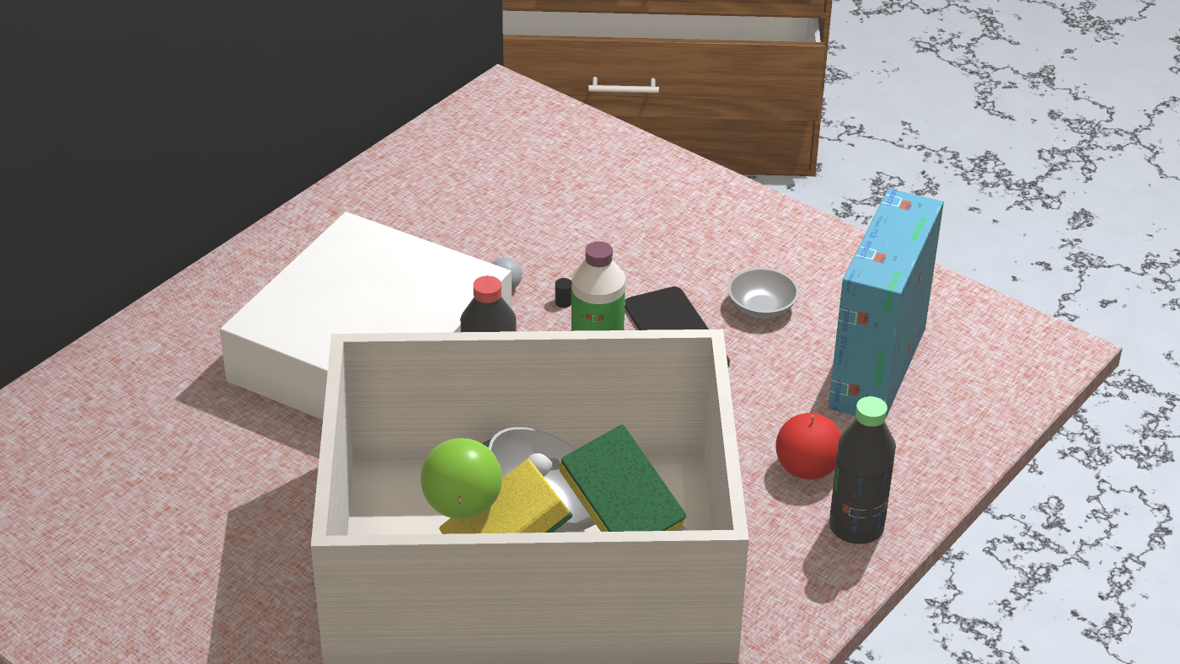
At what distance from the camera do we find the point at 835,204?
3.795 metres

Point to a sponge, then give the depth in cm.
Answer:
(620,485), 208.7 cm

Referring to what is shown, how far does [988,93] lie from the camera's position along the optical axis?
4070 mm

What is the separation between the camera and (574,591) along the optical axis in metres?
1.990

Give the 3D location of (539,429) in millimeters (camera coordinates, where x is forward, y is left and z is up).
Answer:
(2247, 54, -103)

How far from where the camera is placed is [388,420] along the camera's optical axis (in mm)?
2232

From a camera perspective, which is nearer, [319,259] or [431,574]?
[431,574]

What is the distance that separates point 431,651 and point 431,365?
309 millimetres

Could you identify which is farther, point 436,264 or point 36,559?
point 436,264

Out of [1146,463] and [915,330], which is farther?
[1146,463]

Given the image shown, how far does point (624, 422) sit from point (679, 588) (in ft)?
0.966

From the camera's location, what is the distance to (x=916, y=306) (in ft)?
7.667

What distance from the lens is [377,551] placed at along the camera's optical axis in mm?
1948

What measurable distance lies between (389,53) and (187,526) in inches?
29.18

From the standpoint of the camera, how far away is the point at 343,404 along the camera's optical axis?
2.154 m

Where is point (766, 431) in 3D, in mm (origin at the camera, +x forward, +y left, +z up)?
(2316, -192, -108)

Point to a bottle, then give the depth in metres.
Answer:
(863, 474), 2.124 metres

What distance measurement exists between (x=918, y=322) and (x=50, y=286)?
0.962 m

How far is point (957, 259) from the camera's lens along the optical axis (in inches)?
144.80
